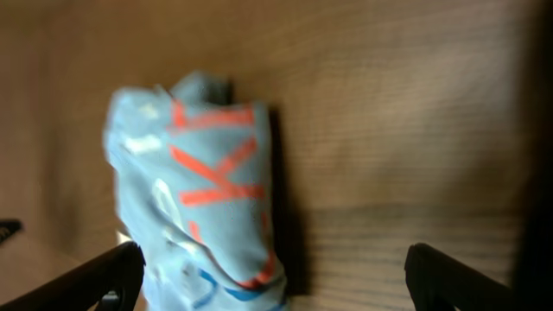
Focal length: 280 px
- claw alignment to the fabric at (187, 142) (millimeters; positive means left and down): (54, -5)
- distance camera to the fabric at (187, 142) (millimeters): 174
